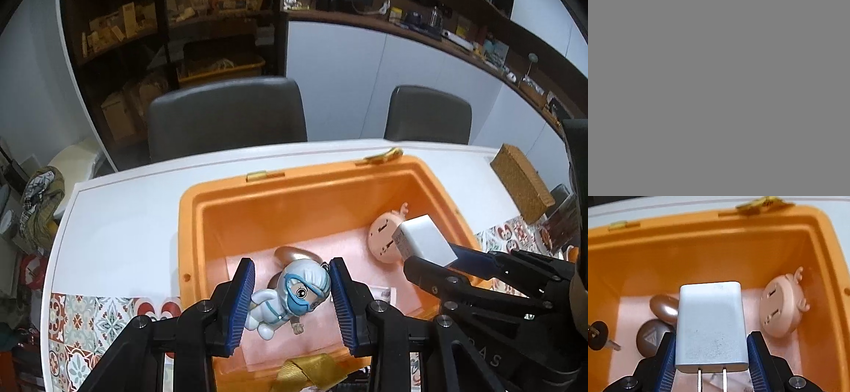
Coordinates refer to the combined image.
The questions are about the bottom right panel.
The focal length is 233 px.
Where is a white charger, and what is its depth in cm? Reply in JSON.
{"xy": [711, 328], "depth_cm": 11.2}
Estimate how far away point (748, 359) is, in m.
0.104
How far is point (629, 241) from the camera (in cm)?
23.6
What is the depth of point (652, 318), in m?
0.321
